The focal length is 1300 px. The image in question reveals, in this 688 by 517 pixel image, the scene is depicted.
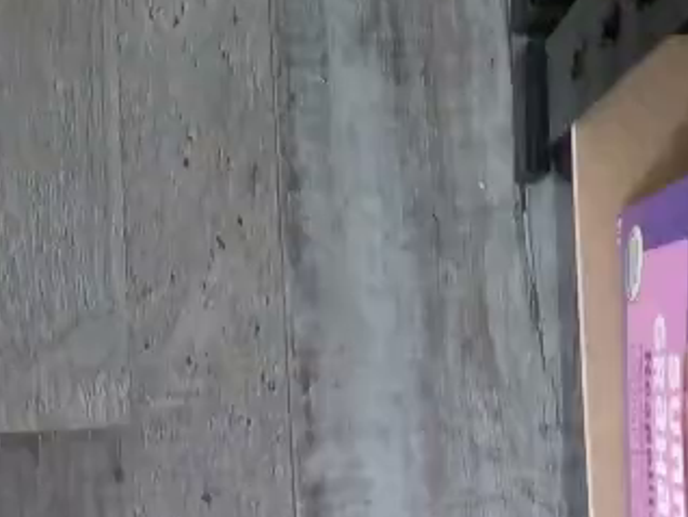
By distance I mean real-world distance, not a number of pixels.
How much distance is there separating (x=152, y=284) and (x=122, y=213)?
0.092 ft

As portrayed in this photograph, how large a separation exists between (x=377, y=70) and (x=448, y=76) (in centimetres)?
2.6

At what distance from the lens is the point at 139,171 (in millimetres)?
467

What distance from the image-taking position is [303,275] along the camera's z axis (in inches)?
18.28

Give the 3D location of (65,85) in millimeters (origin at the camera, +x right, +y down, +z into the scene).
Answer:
(-101, -63, 469)

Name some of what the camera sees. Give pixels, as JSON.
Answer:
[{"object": "light board", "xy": [641, 135]}]

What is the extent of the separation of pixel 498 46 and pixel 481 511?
16.6 cm

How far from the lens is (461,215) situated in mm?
468

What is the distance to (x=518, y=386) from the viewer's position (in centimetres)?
46.2

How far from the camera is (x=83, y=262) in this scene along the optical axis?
463 mm

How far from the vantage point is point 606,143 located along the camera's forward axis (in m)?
0.42

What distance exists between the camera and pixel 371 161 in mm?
469

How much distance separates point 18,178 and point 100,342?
0.07 m

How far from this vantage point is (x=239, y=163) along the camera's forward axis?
46.8cm

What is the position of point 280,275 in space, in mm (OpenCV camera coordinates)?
(-23, 6, 464)
